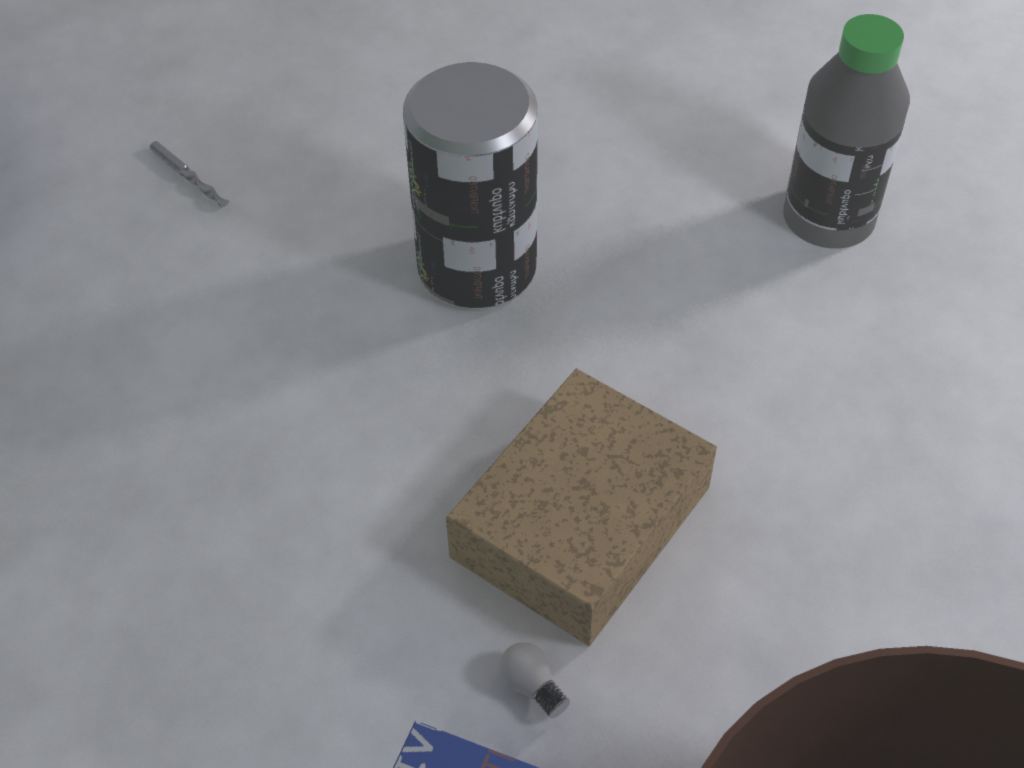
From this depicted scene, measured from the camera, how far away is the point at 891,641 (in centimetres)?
65.1

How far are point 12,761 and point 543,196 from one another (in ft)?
1.36

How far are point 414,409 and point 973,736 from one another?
1.031ft

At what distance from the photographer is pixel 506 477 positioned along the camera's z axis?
661 millimetres

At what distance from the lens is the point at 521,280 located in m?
0.77

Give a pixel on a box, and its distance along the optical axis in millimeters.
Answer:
(580, 504), 652 millimeters

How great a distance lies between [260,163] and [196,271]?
8.9cm

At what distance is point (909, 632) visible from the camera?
2.144 ft

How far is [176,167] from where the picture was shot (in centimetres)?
83.2

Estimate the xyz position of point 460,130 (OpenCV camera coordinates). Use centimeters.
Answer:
(-2.5, -12.1, 68.0)

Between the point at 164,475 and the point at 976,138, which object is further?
the point at 976,138

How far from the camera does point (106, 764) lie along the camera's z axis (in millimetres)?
619

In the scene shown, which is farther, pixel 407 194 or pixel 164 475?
pixel 407 194

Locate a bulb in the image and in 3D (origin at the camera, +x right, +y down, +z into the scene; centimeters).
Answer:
[532,677], at (0.9, 12.8, 62.2)

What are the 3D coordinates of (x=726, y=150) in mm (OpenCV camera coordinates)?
(127, -139, 844)

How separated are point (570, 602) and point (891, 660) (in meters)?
0.15

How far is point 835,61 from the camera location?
0.72m

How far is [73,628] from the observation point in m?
0.66
